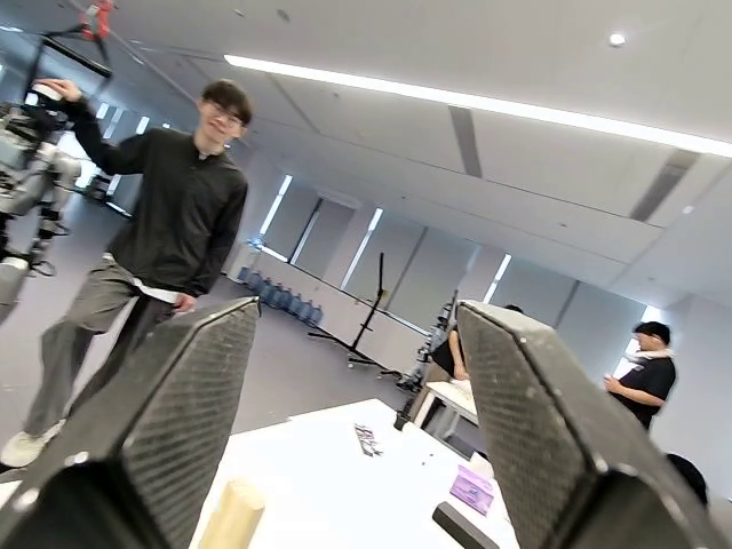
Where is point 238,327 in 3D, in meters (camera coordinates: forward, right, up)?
(0.089, -0.033, -0.009)

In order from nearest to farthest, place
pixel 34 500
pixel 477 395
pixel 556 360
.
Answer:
1. pixel 34 500
2. pixel 556 360
3. pixel 477 395

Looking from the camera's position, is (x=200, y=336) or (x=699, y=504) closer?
(x=699, y=504)

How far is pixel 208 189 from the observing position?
132.2 cm

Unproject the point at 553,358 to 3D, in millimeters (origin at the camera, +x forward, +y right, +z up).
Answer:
(64, 34, -12)

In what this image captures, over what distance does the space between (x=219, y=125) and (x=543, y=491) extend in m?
1.451

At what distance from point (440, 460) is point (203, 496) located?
1.284 metres

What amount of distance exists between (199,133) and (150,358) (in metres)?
1.469

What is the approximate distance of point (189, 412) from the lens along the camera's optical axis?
0.215ft

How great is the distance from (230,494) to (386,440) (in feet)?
2.976

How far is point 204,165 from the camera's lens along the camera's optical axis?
1310mm

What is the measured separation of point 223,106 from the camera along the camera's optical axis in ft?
4.016

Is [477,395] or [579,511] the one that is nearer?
[579,511]

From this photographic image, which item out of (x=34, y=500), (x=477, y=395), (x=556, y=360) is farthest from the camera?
(x=477, y=395)

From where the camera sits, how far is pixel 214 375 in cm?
7.5

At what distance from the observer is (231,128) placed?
126.7 cm

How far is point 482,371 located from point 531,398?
0.86 inches

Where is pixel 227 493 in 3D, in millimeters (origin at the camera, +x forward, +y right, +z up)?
(288, -116, -166)

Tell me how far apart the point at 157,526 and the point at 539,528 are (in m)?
0.065

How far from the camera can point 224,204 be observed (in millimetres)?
1373

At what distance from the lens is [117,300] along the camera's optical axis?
1378 millimetres

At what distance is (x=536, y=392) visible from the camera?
6.1cm
